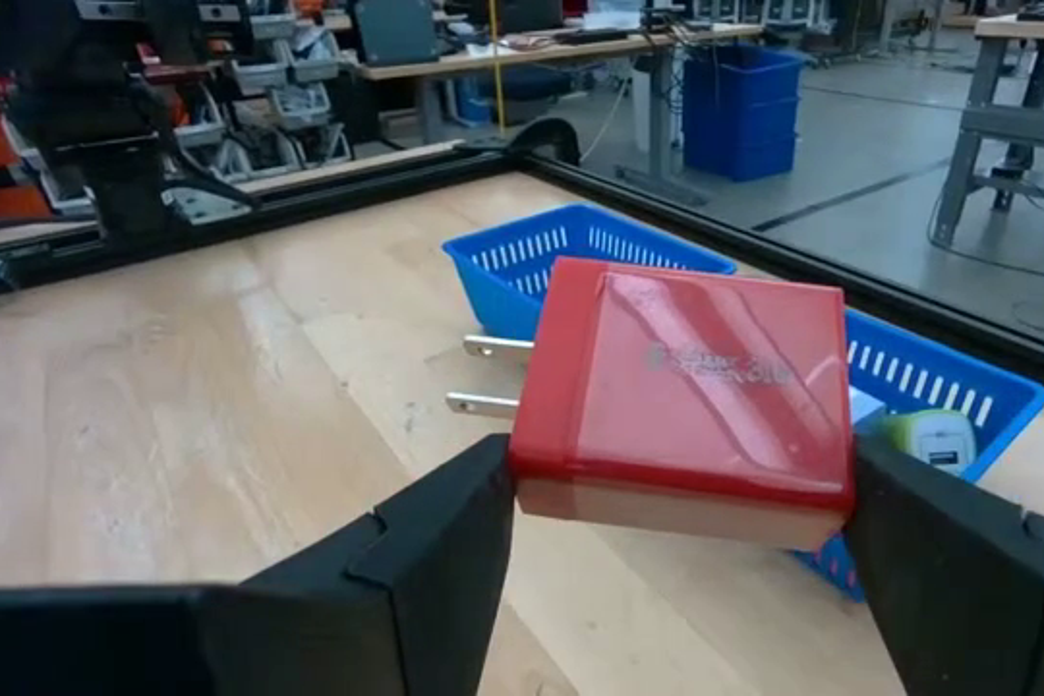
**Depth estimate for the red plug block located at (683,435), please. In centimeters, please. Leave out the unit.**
9.6

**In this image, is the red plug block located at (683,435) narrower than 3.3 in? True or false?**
True.

